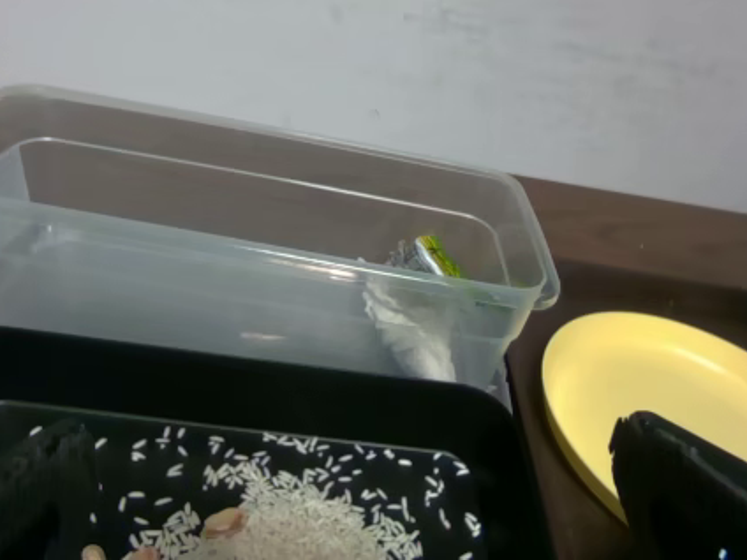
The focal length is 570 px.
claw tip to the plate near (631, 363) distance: 33.9 centimeters
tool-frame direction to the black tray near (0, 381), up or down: down
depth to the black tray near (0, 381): 26.9 centimeters
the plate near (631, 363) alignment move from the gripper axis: 18.5 centimeters right; 16.4 centimeters down
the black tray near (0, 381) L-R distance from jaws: 16.6 centimeters left
